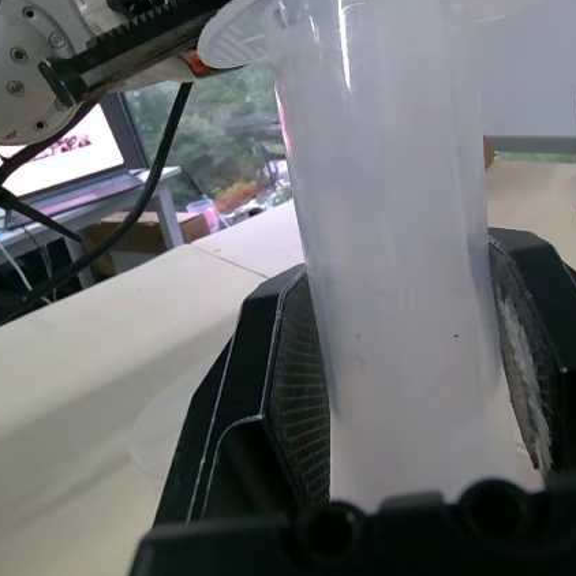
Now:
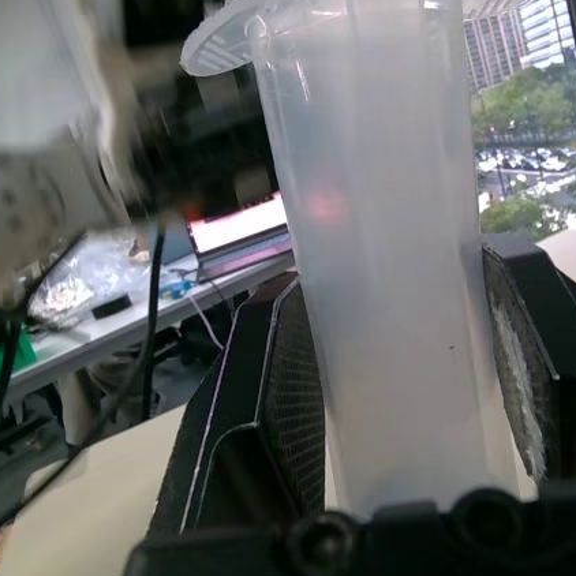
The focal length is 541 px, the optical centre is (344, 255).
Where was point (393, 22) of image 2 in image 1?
moved
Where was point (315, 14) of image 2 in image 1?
moved
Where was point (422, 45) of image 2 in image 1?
moved
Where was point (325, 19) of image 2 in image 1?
moved
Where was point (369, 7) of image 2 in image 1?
moved
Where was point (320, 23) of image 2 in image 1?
moved
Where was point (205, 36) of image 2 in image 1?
on the gripper
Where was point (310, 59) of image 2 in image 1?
moved
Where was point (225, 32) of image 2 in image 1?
on the gripper
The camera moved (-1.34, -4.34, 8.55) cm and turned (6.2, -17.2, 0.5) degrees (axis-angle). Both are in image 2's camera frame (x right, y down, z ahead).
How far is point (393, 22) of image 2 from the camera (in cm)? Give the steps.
Match in image 1: it moved, so can't triangulate
Estimated depth: about 7.7 cm
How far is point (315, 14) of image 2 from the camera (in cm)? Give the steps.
Match in image 1: it moved, so can't triangulate
Estimated depth: about 7.6 cm
